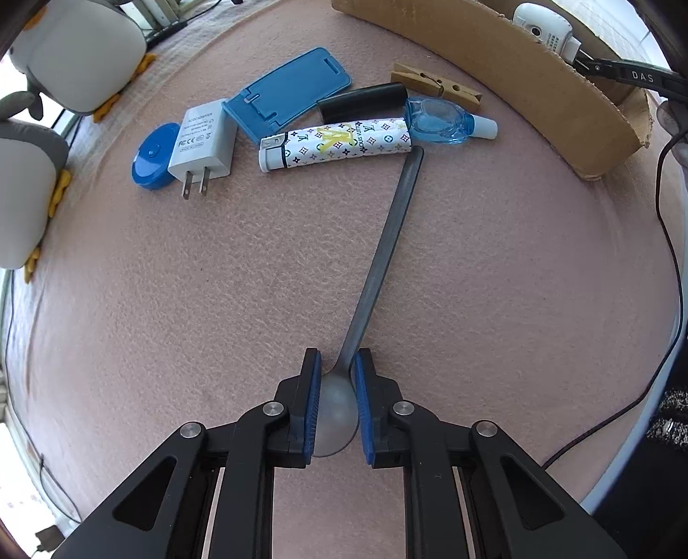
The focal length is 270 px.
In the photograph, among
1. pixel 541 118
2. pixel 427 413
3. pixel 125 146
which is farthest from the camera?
pixel 125 146

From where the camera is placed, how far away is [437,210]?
129 mm

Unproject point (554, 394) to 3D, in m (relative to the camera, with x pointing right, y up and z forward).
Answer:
(0.124, -0.066, 0.113)

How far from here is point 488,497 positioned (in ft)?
0.14

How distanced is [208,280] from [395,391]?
11.0 cm

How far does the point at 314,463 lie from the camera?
0.12 m

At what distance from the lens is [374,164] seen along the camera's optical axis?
13.4 centimetres

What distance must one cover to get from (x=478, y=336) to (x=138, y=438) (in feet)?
0.76

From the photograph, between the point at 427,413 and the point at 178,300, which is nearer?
the point at 427,413

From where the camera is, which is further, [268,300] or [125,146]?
[125,146]

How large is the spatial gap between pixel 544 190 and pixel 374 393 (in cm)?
15.1

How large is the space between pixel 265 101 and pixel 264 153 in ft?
0.12

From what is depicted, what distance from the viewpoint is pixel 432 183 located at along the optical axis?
0.13 metres

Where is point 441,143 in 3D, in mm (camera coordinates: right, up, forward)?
(55, 77, 132)

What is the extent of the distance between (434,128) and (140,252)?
19.4cm

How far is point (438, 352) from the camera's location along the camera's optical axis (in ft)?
0.40

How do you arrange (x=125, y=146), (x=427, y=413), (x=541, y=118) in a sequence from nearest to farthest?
(x=427, y=413) < (x=541, y=118) < (x=125, y=146)

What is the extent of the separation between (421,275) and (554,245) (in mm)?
87

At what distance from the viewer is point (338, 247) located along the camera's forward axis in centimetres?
13.1

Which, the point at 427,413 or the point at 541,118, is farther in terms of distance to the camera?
the point at 541,118

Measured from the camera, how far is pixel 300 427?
7.1 centimetres

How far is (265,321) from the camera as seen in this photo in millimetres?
130

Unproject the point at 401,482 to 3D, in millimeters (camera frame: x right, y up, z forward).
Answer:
(32, -111, 116)
